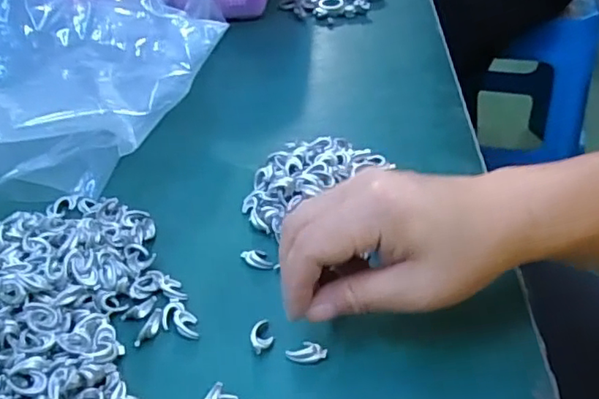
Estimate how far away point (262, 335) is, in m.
0.313
